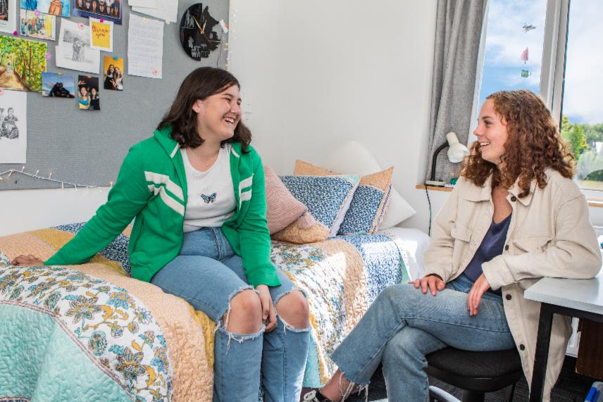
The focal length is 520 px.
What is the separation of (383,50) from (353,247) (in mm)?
1386

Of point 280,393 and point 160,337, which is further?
point 280,393

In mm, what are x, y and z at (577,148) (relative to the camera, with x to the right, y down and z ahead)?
(1428, -274, 2788)

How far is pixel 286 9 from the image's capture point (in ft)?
11.4

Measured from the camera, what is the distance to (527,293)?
122cm

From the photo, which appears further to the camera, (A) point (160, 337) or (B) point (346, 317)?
(B) point (346, 317)

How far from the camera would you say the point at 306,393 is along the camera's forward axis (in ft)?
6.11

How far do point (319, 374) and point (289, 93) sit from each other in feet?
7.06

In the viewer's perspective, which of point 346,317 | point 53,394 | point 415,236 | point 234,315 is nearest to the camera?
point 53,394

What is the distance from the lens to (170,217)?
1645mm

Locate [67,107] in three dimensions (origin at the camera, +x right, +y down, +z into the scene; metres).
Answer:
(-1.02, -0.41, 2.25)

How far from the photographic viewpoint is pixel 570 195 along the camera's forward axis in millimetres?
1511

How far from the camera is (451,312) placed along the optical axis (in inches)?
58.8

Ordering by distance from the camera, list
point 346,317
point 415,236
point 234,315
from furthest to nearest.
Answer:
point 415,236 → point 346,317 → point 234,315

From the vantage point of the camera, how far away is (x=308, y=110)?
3456 mm

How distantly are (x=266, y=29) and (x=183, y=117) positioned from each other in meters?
1.82

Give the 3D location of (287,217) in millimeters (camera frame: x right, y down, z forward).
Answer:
(-63, 73, 2349)

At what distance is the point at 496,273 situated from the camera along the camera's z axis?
147 cm

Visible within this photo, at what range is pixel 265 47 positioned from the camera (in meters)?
3.36

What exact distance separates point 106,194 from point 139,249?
0.92m

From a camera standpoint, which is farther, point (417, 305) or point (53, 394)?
point (417, 305)

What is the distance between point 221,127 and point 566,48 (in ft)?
6.61

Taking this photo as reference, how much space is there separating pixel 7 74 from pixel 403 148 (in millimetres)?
2062
